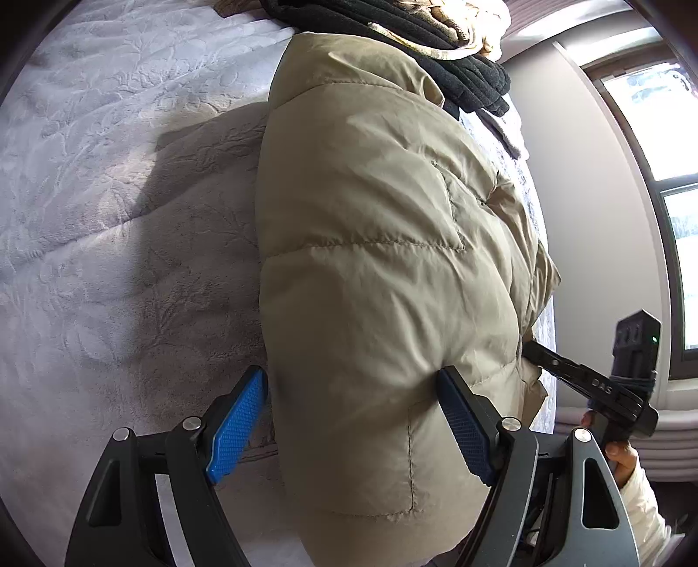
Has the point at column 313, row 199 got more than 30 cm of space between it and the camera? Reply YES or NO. NO.
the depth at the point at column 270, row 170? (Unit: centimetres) I'd estimate 13.0 cm.
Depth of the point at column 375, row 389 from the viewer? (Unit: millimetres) Estimated at 108 mm.
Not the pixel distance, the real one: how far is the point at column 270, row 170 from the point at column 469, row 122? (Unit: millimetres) About 397 mm apart.
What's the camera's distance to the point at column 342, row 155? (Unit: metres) Around 0.111 m.
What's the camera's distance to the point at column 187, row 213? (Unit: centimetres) The camera is 16.1 cm from the point at column 187, row 213.
